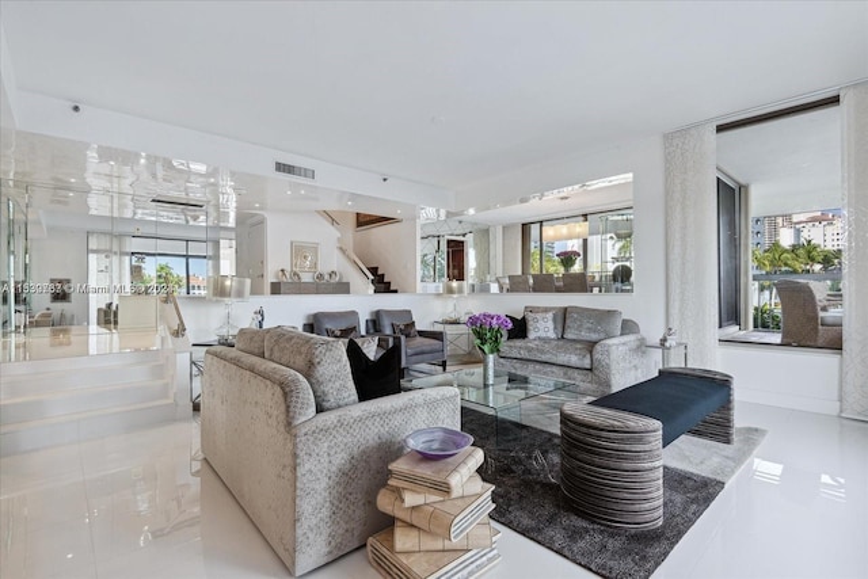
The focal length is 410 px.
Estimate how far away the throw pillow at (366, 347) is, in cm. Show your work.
Opposite edges: (353, 338), (378, 337)
Actual size ≈ 19.8 cm
Size in the image = sqrt((378 - 353)^2 + (338 - 337)^2) = 25 px
Distance = focal length * actual size / size in the image = 410 * 19.8 / 25 = 324.7 cm
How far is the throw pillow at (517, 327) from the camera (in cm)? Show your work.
Opposite edges: (510, 315), (510, 339)
Actual size ≈ 32.7 cm
Size in the image = 339 - 315 = 24 px
Distance = focal length * actual size / size in the image = 410 * 32.7 / 24 = 558.6 cm
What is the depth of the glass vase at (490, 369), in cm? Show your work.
Opposite edges: (489, 353), (489, 385)
Actual size ≈ 26.8 cm
Size in the image = 385 - 353 = 32 px
Distance = focal length * actual size / size in the image = 410 * 26.8 / 32 = 343.4 cm
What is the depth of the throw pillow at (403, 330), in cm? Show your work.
Opposite edges: (392, 330), (417, 330)
Actual size ≈ 35.9 cm
Size in the image = 417 - 392 = 25 px
Distance = focal length * actual size / size in the image = 410 * 35.9 / 25 = 588.8 cm
